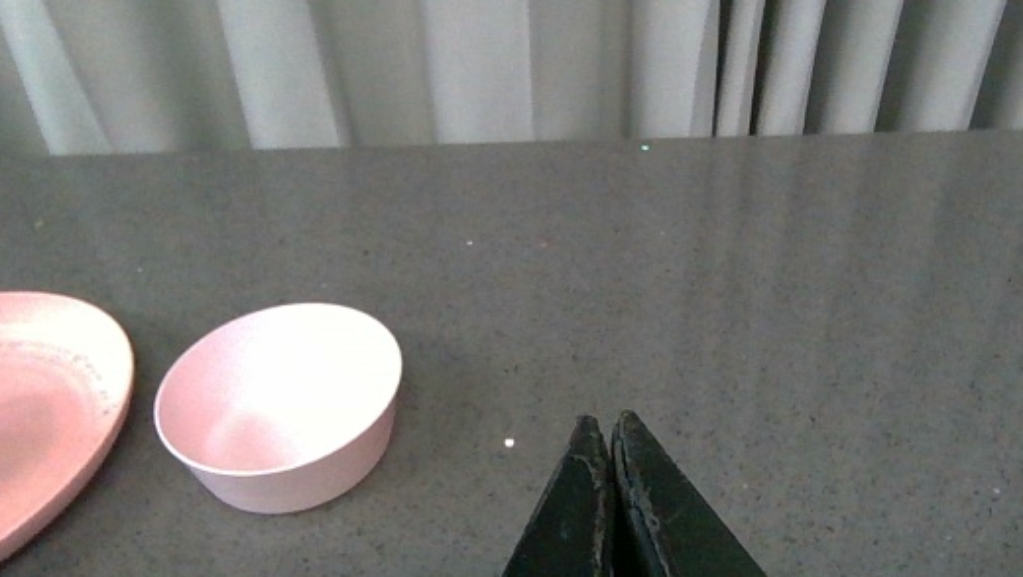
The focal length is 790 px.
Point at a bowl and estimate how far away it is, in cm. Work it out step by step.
Pixel: (276, 408)
Endpoints: (204, 484), (371, 317)
Span in the image = sqrt((371 - 204)**2 + (484 - 317)**2) = 236 px
Physical span ~ 11.8 cm
Distance from the camera = focal length * physical span / span in the image = 790 * 11.8 / 236 = 39.5 cm
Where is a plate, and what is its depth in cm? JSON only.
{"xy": [26, 373], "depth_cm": 45.1}
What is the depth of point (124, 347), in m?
0.439
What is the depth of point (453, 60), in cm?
67.9
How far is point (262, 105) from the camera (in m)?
0.705
